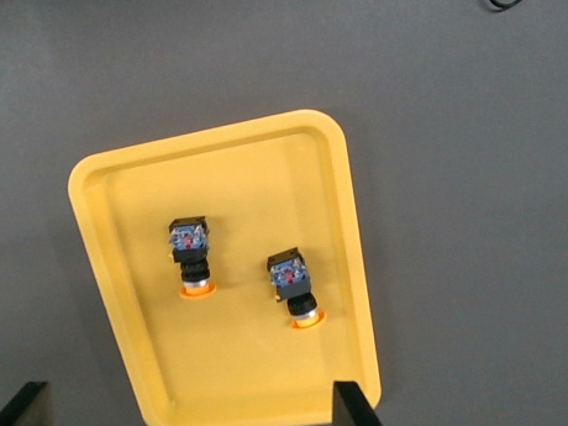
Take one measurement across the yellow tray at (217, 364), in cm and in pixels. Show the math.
Actual span ≈ 26.4 cm
Edges: (107, 309), (361, 256)
Span in pixels = sqrt((361 - 107)^2 + (309 - 256)^2) = 259 px
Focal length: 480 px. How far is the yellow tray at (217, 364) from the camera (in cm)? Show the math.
Distance from the camera = focal length * actual span / span in pixels = 480 * 26.4 / 259 = 48.9 cm
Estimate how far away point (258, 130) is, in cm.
43.1
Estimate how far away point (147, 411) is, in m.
0.544
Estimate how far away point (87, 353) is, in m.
0.564
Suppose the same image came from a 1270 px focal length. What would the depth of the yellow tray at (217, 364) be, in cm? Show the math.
Distance from the camera = focal length * actual span / span in pixels = 1270 * 26.4 / 259 = 129.5 cm
